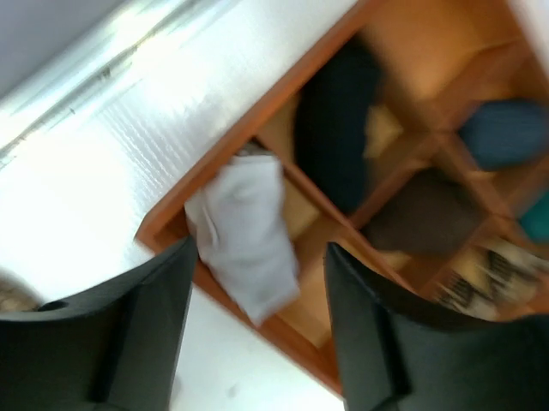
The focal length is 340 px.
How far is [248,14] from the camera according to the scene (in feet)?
0.704

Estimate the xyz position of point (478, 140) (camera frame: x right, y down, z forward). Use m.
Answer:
(0.134, -0.044, 0.217)

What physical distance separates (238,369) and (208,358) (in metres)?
0.028

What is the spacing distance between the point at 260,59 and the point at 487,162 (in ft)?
0.573

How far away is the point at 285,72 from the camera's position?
226 millimetres

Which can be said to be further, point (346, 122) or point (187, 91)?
point (187, 91)

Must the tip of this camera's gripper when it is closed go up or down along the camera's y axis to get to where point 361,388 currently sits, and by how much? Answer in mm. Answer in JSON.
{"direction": "down", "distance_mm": 31}

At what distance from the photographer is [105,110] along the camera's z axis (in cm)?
20.9

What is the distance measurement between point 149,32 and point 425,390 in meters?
0.230

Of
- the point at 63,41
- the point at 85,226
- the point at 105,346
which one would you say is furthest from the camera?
the point at 85,226

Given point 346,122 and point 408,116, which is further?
point 408,116

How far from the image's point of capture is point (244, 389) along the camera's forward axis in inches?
10.90

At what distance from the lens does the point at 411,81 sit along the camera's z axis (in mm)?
245

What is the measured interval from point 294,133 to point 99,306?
17.3 cm

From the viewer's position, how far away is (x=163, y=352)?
0.108m

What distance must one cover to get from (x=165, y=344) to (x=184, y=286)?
1.04 inches

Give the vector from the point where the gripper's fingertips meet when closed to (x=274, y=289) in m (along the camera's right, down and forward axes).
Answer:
(0.007, 0.032, 0.054)

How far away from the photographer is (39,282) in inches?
8.69

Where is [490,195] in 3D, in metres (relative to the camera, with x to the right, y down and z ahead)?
(0.163, -0.009, 0.249)

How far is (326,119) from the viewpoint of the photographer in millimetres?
196

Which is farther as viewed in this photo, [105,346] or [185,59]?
[185,59]

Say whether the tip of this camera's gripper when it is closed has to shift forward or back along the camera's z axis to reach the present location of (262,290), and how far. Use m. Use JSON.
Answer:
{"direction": "forward", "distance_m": 0.054}

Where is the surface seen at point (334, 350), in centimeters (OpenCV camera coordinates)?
(4.8, 11.4, 26.6)

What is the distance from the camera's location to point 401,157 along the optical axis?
0.717ft

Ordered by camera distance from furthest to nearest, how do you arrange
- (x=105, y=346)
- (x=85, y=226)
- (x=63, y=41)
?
(x=85, y=226) > (x=63, y=41) > (x=105, y=346)

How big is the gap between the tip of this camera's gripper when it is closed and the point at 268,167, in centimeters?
6.0

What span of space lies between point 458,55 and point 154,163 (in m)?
0.234
